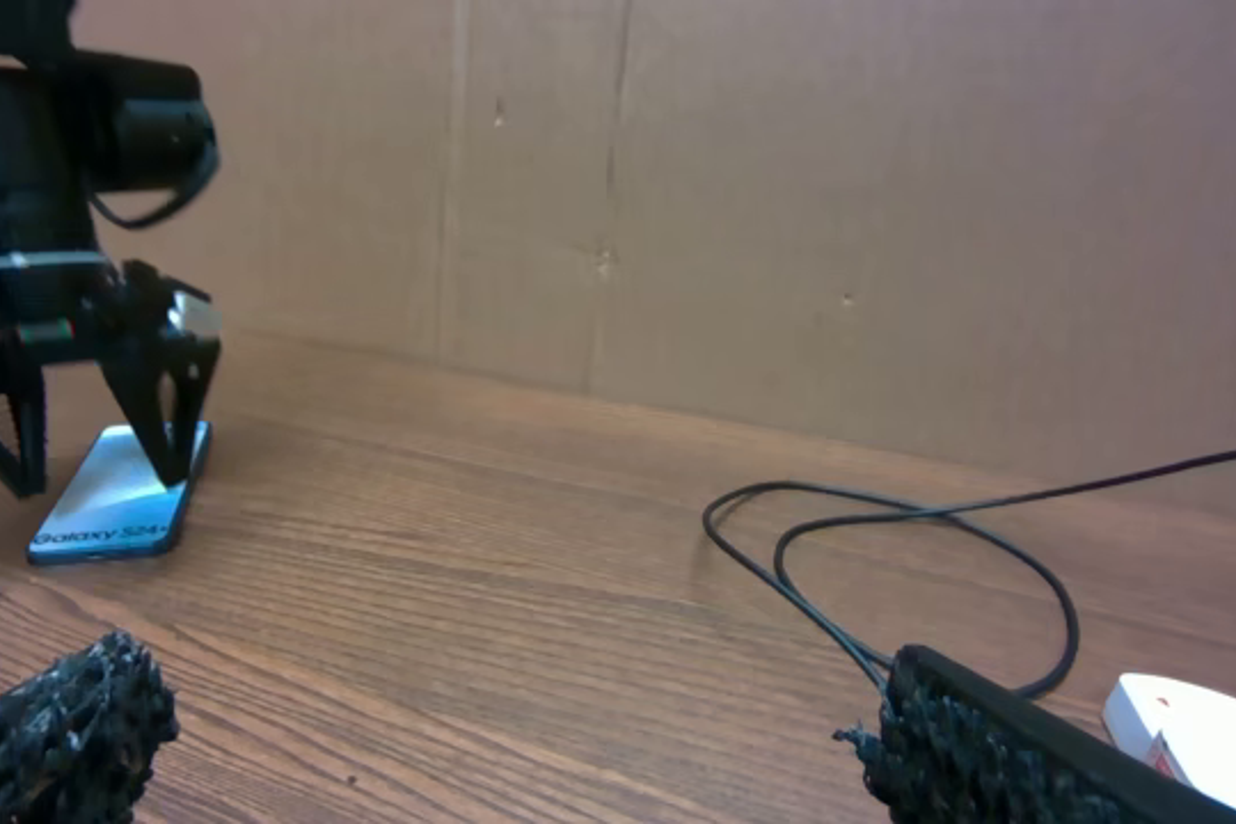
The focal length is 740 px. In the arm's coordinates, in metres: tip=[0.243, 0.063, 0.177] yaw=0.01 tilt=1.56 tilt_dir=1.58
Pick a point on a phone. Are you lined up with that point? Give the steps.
Phone: at (113, 523)
Going straight down, the gripper lands: below the picture
Gap right in the picture ≈ -0.230 m
Gap up in the picture ≈ 0.286 m
Picture right, in the arm's axes = (cos(yaw), sin(yaw)) = (cos(0.01), sin(0.01)) = (1.000, 0.010)
Picture up, in the arm's axes = (-sin(yaw), cos(yaw)) = (-0.010, 1.000)
Move = gap right * picture right + gap up * picture up = -0.230 * (1.000, 0.010) + 0.286 * (-0.010, 1.000) = (-0.233, 0.284) m
New position = tip + move = (0.243, 0.063) + (-0.233, 0.284) = (0.010, 0.347) m
Distance to move = sqrt((-0.233)^2 + 0.284^2) = 0.367 m
Lined up (within 0.02 m)? 0.367 >= 0.02, so no
